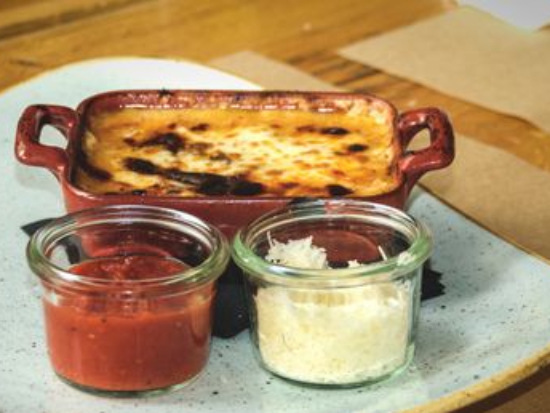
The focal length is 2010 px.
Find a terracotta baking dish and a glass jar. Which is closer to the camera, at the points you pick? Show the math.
Terracotta baking dish: pixel (231, 183), depth: about 76.0 cm
Glass jar: pixel (128, 296), depth: about 67.2 cm
Depths: 67.2 < 76.0
Closer: glass jar
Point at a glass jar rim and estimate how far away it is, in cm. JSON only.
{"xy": [128, 216], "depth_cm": 72.3}
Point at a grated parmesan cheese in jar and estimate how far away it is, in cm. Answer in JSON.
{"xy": [331, 324], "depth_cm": 67.2}
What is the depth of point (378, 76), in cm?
102.7
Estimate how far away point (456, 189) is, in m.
0.877
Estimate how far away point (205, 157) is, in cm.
78.7
